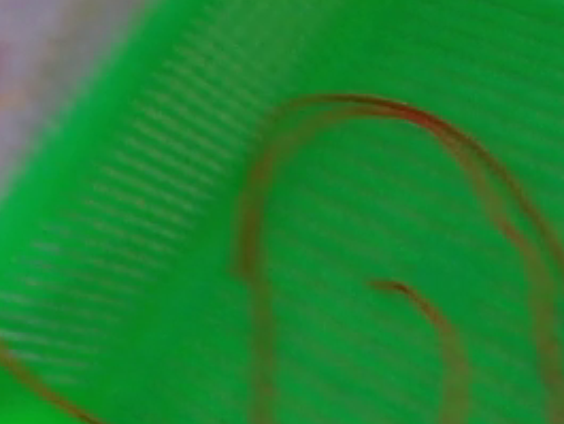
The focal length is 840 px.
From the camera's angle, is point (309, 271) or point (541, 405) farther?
point (309, 271)

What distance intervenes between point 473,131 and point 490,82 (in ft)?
0.089

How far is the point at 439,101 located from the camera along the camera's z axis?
1.266ft

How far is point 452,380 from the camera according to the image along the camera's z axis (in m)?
0.332

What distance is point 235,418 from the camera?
341mm

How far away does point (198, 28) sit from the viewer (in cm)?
33.0

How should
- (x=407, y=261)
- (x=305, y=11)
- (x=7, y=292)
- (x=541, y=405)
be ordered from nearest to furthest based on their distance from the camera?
1. (x=7, y=292)
2. (x=541, y=405)
3. (x=407, y=261)
4. (x=305, y=11)

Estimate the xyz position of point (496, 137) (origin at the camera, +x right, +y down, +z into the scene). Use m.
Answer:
(0.094, -0.033, 0.373)

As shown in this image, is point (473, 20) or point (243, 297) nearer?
point (243, 297)

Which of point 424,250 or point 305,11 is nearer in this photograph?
point 424,250

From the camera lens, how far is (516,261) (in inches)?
13.69

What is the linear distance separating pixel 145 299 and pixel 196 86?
9.4cm

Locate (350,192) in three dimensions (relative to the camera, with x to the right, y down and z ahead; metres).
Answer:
(0.030, -0.009, 0.374)

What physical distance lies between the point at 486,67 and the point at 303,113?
0.087 meters

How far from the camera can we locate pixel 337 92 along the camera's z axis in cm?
39.7

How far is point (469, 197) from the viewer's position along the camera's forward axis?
363 millimetres

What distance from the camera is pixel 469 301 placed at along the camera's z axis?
344mm

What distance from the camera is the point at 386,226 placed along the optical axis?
1.195 feet

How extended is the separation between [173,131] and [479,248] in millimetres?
135

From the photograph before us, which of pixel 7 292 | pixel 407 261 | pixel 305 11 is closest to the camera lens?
pixel 7 292

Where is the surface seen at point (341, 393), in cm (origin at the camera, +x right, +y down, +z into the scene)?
(2.3, 7.0, 33.8)

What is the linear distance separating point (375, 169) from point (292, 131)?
1.70 inches

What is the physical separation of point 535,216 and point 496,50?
0.086 meters
